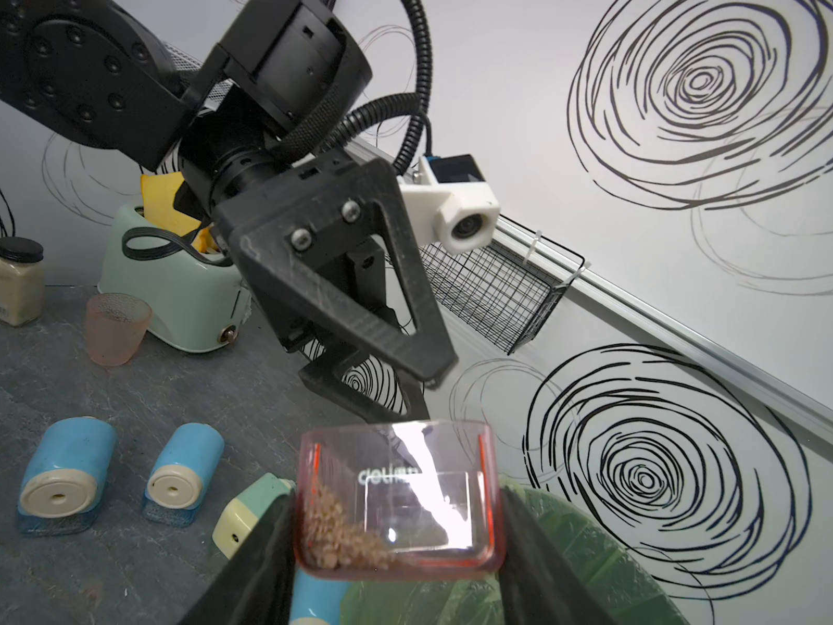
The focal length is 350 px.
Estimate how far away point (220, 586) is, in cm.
6.4
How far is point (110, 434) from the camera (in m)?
0.345
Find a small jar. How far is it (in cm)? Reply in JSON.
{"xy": [15, 274], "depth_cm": 45.0}
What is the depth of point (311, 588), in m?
0.319
